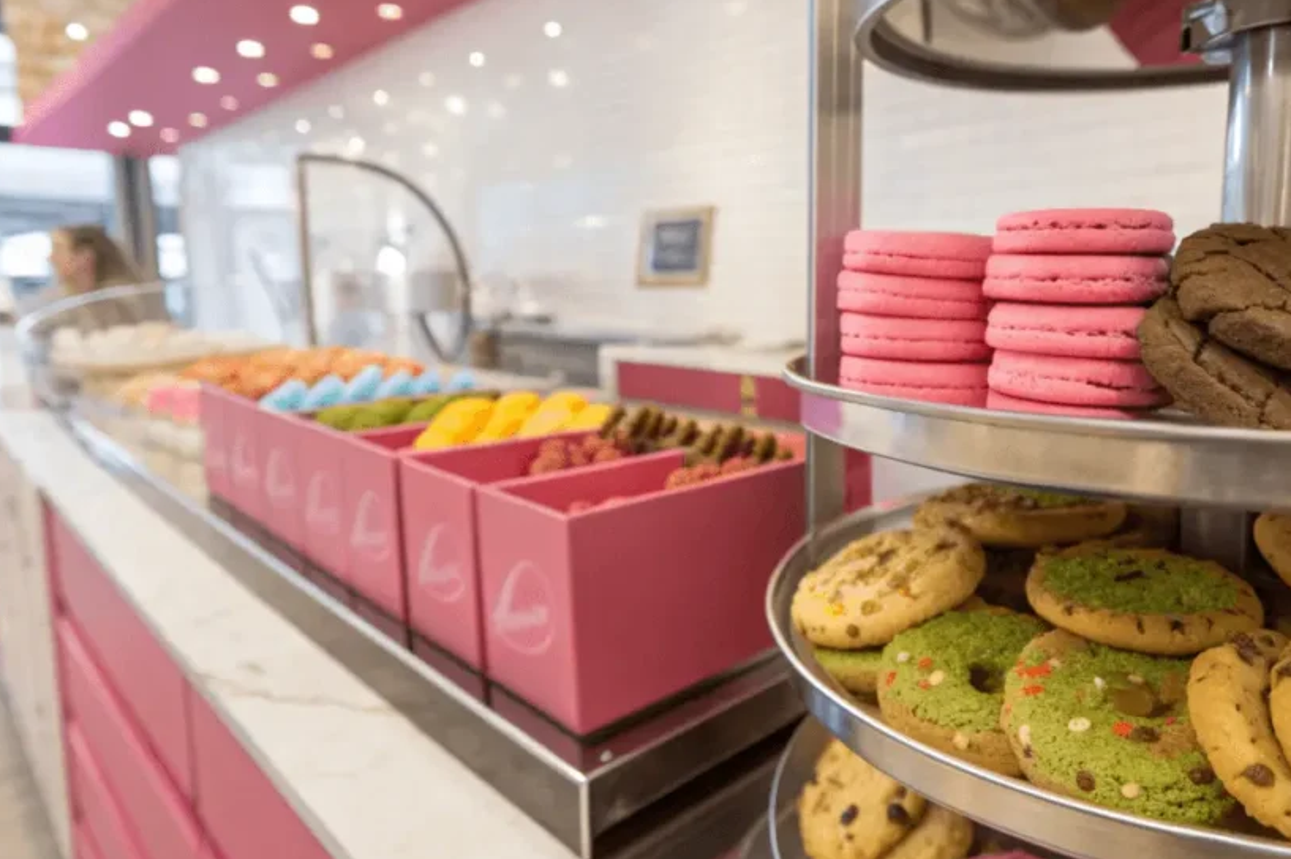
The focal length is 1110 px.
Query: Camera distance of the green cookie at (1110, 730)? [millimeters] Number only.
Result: 376
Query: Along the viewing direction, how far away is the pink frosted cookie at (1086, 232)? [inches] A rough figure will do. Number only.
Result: 15
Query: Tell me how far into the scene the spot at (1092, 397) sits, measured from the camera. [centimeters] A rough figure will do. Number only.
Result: 38
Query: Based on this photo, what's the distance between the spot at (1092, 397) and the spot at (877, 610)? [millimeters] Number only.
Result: 137
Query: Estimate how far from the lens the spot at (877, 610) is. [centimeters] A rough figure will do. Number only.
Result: 47
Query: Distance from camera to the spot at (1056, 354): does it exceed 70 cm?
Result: No
